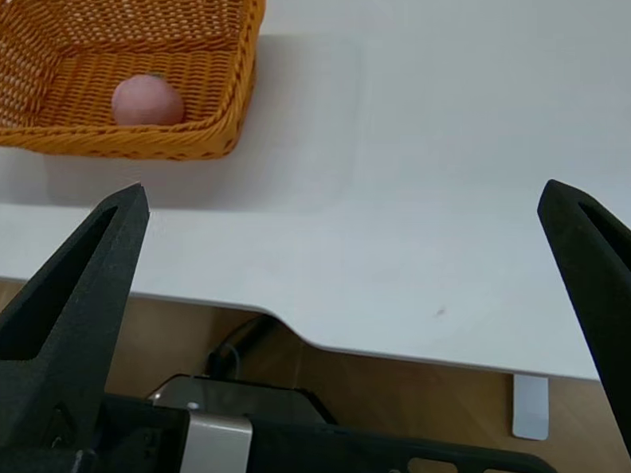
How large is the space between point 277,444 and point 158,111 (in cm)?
30.6

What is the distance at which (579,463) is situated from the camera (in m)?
0.973

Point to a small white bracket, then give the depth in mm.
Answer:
[530,406], 1021 mm

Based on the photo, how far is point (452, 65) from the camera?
48.1 centimetres

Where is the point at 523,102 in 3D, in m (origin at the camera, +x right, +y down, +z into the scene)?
(0.180, -0.117, 0.451)

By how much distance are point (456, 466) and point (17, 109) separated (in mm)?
526

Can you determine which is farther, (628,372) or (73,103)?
(73,103)

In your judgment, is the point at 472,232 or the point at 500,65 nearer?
the point at 472,232

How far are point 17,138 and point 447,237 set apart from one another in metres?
0.376

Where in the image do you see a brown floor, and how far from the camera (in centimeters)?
[581, 426], 99.8 centimeters

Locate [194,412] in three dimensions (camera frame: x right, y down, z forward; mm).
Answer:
(-90, 130, 378)

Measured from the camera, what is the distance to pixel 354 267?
415 mm

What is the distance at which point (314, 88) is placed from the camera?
500 millimetres

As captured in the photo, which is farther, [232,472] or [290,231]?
[290,231]

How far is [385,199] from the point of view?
0.436 meters

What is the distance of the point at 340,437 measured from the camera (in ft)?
1.162

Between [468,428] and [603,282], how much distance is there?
3.407 ft

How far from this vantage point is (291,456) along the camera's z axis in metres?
0.355

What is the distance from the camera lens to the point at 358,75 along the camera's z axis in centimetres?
49.8
